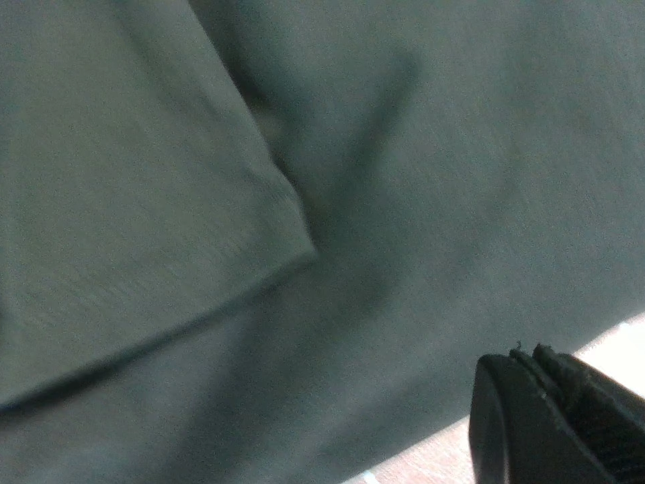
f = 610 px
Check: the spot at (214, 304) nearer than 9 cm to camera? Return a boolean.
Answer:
False
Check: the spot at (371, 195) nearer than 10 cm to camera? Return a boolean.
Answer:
False
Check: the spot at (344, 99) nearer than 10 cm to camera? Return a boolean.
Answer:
False
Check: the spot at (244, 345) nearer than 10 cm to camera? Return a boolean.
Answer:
False
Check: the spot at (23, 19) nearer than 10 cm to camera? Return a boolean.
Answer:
False
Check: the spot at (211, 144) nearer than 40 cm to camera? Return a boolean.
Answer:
True
